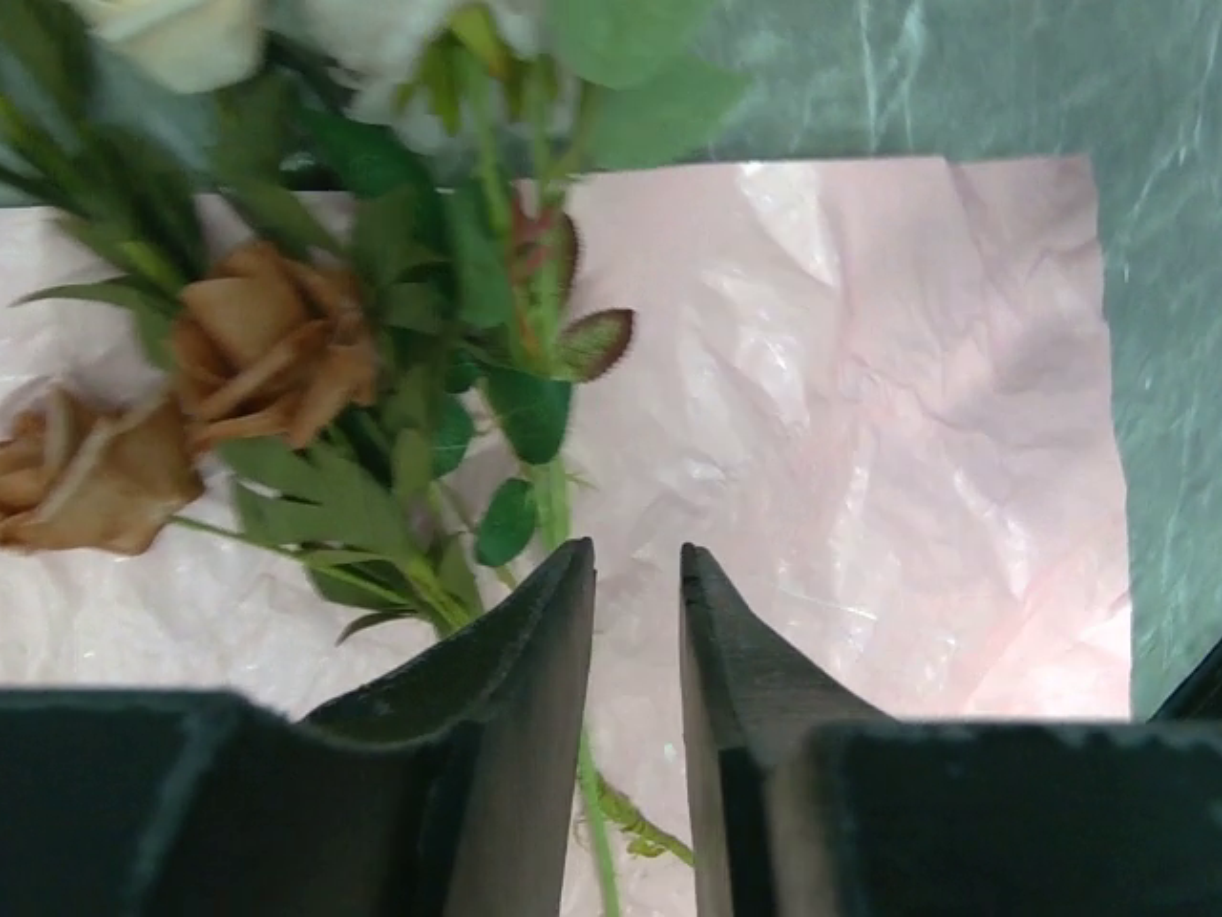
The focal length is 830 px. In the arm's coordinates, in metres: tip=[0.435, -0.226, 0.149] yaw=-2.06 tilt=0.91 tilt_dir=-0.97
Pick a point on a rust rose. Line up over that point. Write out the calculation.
Rust rose: pixel (275, 362)
Going straight down, the gripper lands at: (449, 480)
Error right in the picture ≈ -0.051 m
Error up in the picture ≈ 0.035 m
Picture right, in the arm's axes = (cos(yaw), sin(yaw)) = (cos(-2.06), sin(-2.06)) = (-0.470, -0.883)
Picture up, in the arm's axes = (-sin(yaw), cos(yaw)) = (0.883, -0.470)
Move = error right × picture right + error up × picture up = -0.051 × (-0.470, -0.883) + 0.035 × (0.883, -0.470) = (0.055, 0.029) m
Target = tip + move = (0.435, -0.226) + (0.055, 0.029) = (0.490, -0.197) m
Length of the move = √(0.055² + 0.029²) = 0.062 m
Already lined up (within 0.02 m)? 0.062 ≥ 0.02, so no
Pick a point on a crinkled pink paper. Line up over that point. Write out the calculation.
Crinkled pink paper: pixel (842, 425)
Going straight down, the gripper lands at: (449, 480)
Error right in the picture ≈ 0.163 m
Error up in the picture ≈ 0.013 m
Picture right, in the arm's axes = (cos(yaw), sin(yaw)) = (cos(-2.06), sin(-2.06)) = (-0.470, -0.883)
Picture up, in the arm's axes = (-sin(yaw), cos(yaw)) = (0.883, -0.470)
Move = error right × picture right + error up × picture up = 0.163 × (-0.470, -0.883) + 0.013 × (0.883, -0.470) = (-0.065, -0.150) m
Target = tip + move = (0.435, -0.226) + (-0.065, -0.150) = (0.370, -0.376) m
Length of the move = √((-0.065)² + (-0.150)²) = 0.163 m
Already lined up (within 0.02 m)? 0.163 ≥ 0.02, so no
